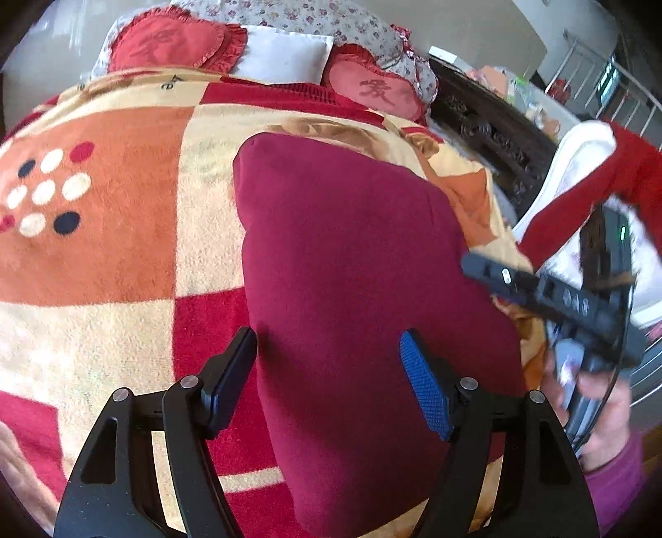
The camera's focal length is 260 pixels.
(1) What's the camera-distance offset of the spot at (239, 380) beyond the spot at (161, 414)?
(A) 27 millimetres
(B) 39 millimetres
Solution: (A)
(2) depth from camera for the spot at (202, 301)
(A) 38 millimetres
(B) 79 millimetres
(C) 164 millimetres
(D) 19 millimetres
Solution: (C)
(3) The spot at (161, 414) from the spot at (202, 301), distance?
(A) 113 millimetres
(B) 58 millimetres
Solution: (A)
(4) In terms of distance from the camera, does the spot at (442, 410) exceed the spot at (252, 424)?
(A) No
(B) Yes
Solution: (A)
(5) What's the distance from my viewpoint to the spot at (334, 372)?
(A) 223 millimetres
(B) 112 millimetres
(C) 446 millimetres
Solution: (B)
